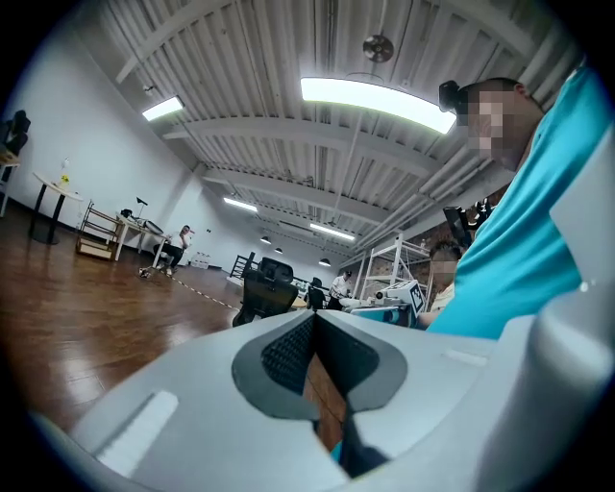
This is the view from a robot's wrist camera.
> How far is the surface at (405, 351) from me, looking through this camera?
Around 5.3 cm
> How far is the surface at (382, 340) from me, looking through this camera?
Around 6.4 cm
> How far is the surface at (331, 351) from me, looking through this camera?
Around 9.0 cm
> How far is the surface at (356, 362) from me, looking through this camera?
Around 6.9 cm
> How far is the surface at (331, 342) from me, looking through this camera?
Around 9.0 cm
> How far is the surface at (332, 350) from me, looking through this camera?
Around 8.9 cm
